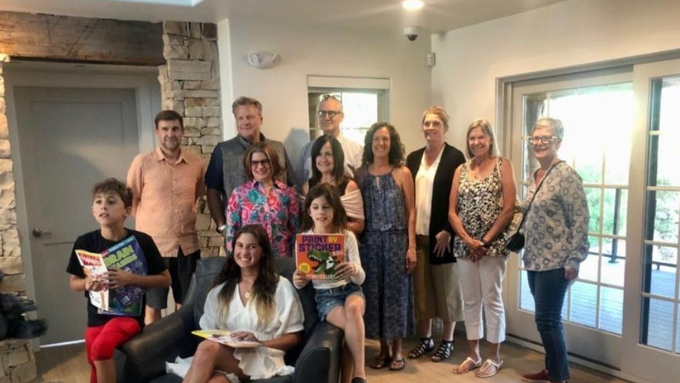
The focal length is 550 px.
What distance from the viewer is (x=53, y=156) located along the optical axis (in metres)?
4.23

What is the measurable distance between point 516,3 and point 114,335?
9.66 feet

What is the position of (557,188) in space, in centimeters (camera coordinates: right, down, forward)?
(115, -2, 289)

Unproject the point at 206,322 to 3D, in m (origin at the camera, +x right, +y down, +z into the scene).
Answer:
(-0.62, 0.61, 2.55)

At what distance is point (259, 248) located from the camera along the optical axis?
255 cm

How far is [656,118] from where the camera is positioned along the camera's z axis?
3098 millimetres

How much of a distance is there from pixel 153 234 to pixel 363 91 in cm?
195

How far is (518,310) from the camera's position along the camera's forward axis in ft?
13.1

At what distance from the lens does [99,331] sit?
246cm

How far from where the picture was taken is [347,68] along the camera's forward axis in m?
4.11

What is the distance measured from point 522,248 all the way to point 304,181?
4.65 feet

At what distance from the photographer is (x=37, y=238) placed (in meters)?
4.19

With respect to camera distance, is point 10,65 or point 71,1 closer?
point 71,1

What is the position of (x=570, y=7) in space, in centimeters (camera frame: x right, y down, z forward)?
(141, -112, 339)

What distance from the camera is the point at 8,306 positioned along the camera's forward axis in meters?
3.30

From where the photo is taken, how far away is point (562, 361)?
300 centimetres

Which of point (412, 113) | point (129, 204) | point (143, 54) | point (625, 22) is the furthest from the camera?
point (412, 113)

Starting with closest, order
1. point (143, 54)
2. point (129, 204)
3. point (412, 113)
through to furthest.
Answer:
point (129, 204)
point (143, 54)
point (412, 113)

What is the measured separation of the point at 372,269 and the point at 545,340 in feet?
3.47

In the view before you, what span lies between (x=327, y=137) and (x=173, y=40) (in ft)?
4.34

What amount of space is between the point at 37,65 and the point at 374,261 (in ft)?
9.25

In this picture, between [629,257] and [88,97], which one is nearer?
[629,257]
